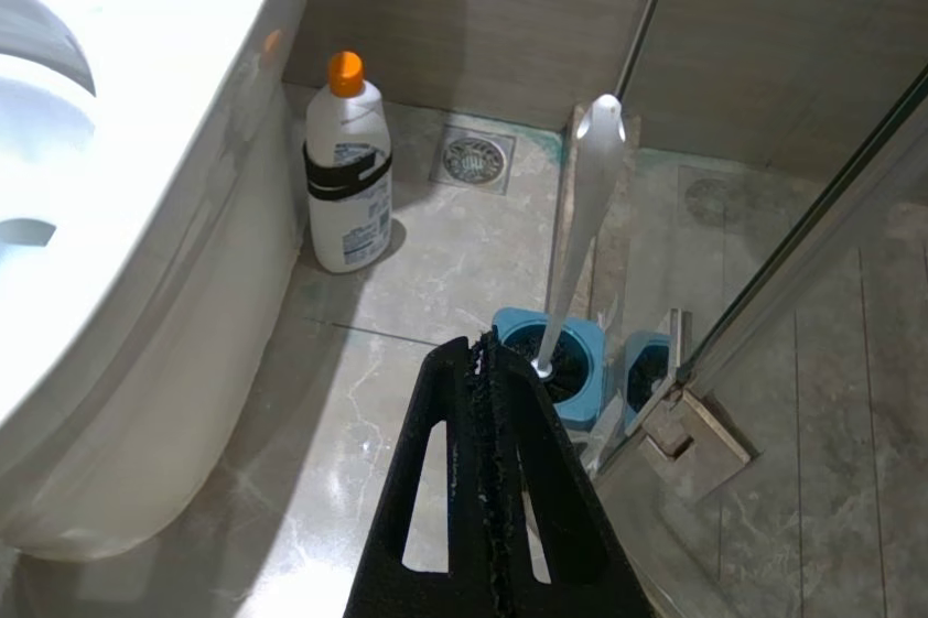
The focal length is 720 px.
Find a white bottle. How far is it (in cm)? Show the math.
Location: (345, 128)
Edges: (306, 162), (390, 162)
Size in the image = 390 - 306 = 84 px
Real size ≈ 8.0 cm
Depth = focal length * real size / size in the image = 720 * 8.0 / 84 = 68.6 cm
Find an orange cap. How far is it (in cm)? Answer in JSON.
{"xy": [345, 64], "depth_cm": 60.7}
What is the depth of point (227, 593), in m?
0.66
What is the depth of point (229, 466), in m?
0.70
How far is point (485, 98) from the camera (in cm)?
89.2
